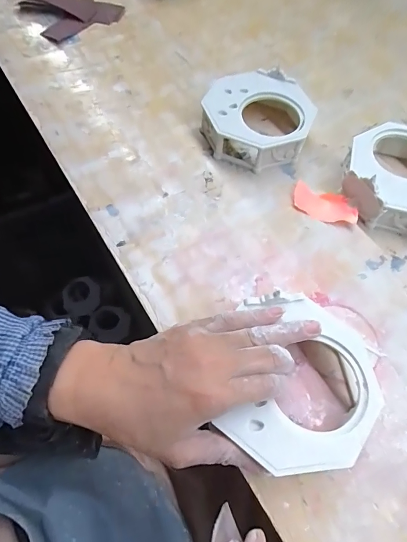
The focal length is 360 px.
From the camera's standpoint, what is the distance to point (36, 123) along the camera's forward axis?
0.408 meters

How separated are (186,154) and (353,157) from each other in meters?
0.172

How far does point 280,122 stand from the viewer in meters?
0.436

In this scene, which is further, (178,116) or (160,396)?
(178,116)

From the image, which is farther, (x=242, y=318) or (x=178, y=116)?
(x=178, y=116)

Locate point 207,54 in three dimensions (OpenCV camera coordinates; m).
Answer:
(0.005, -0.282, 0.469)

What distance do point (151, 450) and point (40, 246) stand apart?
2.542 ft

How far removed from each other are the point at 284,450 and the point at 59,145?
1.199 ft

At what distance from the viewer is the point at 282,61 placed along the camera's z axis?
1.605ft

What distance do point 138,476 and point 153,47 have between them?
1.693 ft

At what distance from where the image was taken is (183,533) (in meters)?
0.336

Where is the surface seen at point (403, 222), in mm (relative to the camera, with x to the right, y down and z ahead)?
(190, -46, 342)

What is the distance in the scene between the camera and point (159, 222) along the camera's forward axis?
0.347 metres

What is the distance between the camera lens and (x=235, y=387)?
22.0 cm

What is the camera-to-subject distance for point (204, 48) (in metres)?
0.475

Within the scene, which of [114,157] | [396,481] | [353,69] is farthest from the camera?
[353,69]

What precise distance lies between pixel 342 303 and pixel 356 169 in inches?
5.17

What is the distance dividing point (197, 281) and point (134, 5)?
18.11 inches

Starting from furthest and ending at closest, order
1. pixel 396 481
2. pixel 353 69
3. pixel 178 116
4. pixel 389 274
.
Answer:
pixel 353 69 → pixel 178 116 → pixel 389 274 → pixel 396 481

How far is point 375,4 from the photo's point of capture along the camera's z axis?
0.574 m

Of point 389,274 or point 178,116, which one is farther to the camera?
point 178,116

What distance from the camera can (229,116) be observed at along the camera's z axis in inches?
14.83

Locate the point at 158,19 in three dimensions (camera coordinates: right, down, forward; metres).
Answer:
(-0.066, -0.371, 0.531)
